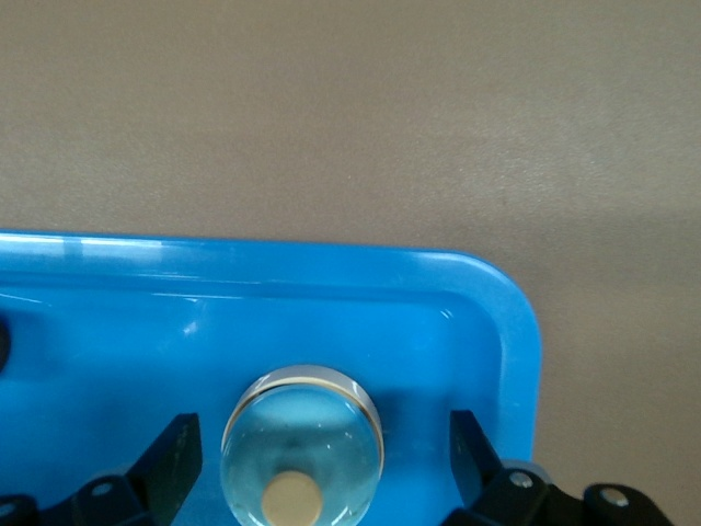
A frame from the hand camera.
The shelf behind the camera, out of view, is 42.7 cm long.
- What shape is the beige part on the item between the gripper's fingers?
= It is round, like a disc.
- What's the distance from my viewpoint to the point at column 578, row 398? Answer in cm.
= 17.8
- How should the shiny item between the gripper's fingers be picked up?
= Gently, by its sides
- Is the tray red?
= No, it's blue
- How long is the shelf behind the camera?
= 42.7 cm
- The spot at column 301, row 449 or the point at column 18, row 213: which one is farther away from the camera?
= point at column 18, row 213
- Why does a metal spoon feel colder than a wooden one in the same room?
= Metal conducts heat away from your hand faster than wood does.
